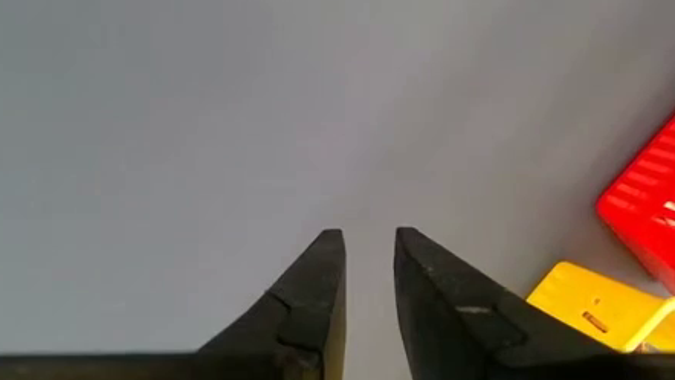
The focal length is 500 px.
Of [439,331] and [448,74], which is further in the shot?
[448,74]

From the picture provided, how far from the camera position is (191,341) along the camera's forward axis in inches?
7.61

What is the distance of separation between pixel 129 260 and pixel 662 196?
0.693 feet

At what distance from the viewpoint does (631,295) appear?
0.650ft

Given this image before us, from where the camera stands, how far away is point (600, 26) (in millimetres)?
203

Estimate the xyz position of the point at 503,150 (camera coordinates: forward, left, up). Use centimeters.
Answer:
(20.9, -6.9, 1.7)

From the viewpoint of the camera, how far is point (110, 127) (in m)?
0.156

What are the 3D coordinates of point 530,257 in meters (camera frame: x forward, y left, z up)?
(0.235, -0.090, -0.031)

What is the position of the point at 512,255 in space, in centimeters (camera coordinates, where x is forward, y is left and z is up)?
(23.1, -8.0, -3.0)

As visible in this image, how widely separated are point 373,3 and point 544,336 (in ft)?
0.443

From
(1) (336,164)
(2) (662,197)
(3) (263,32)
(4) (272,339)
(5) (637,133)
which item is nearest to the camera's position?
(4) (272,339)

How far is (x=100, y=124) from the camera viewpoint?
0.155 meters

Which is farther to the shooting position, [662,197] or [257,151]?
[662,197]

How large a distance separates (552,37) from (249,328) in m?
0.182

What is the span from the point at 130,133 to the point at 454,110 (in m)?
0.119

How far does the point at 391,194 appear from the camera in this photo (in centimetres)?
19.9

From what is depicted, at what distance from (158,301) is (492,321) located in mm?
147

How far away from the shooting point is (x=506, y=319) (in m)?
0.068

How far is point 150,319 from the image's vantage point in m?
0.184

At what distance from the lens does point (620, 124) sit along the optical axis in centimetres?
22.5

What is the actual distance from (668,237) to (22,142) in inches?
9.11

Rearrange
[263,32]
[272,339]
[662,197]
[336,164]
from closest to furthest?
[272,339]
[263,32]
[336,164]
[662,197]

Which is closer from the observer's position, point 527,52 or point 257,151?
point 257,151
